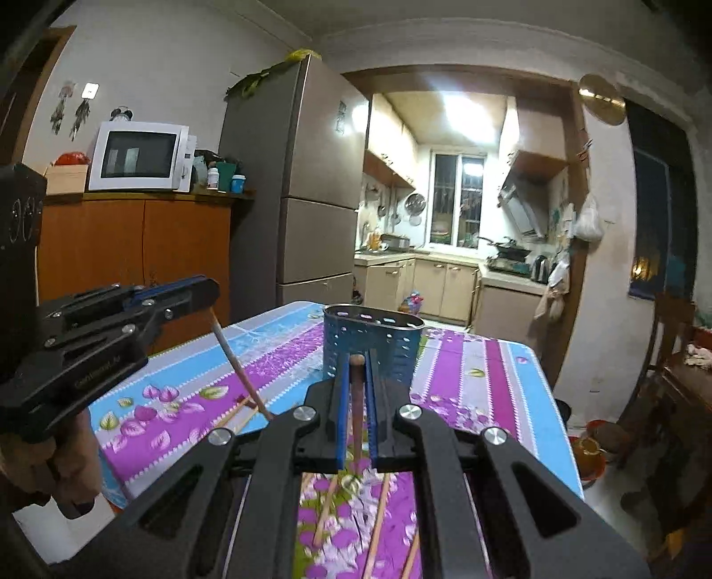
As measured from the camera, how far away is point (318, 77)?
924 mm

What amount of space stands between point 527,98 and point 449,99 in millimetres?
940

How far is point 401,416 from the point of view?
7.6 cm

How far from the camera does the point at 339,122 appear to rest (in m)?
1.141

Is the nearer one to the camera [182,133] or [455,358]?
[455,358]

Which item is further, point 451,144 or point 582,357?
point 451,144

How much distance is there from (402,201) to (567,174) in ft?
8.059

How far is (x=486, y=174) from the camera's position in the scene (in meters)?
3.146

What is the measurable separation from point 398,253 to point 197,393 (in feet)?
9.081

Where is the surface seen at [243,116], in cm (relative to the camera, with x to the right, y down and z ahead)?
(-58.3, -91.2, 108.9)

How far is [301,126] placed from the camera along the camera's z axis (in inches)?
37.20

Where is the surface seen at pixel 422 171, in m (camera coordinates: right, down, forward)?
(0.886, -1.685, 3.414)

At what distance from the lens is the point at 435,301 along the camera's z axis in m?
3.223

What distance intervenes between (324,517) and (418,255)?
3.201 metres

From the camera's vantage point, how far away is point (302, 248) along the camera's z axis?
1.123m

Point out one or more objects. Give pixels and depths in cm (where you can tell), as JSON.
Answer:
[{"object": "fridge", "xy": [307, 186], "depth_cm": 107.0}, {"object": "wooden cabinet", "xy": [134, 249], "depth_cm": 67.3}, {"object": "microwave", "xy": [140, 156]}]

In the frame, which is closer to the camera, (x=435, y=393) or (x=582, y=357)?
(x=435, y=393)

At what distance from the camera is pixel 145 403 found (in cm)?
30.7
